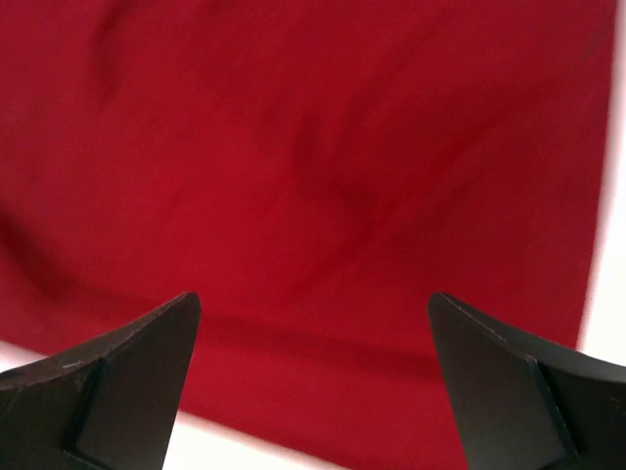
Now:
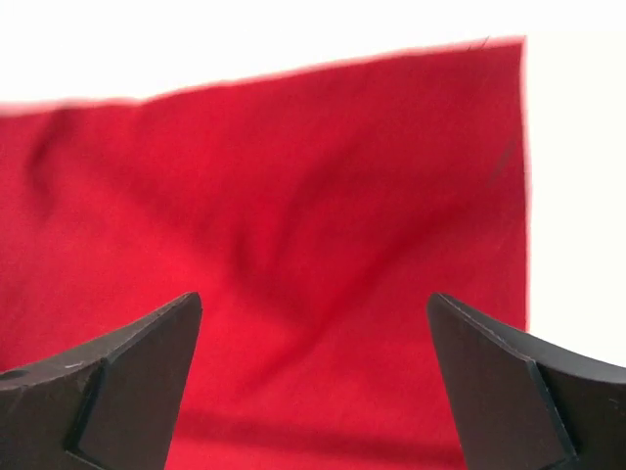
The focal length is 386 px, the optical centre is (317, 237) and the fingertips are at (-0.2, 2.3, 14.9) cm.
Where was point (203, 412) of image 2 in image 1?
[245, 321]
